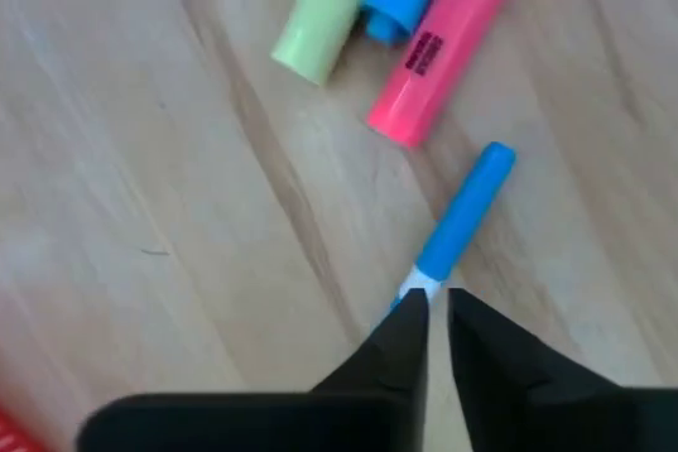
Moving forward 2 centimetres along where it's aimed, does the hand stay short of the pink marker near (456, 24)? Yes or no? Yes
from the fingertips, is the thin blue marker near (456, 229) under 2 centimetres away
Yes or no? No
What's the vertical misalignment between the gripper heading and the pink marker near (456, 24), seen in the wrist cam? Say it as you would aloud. Up seven centimetres
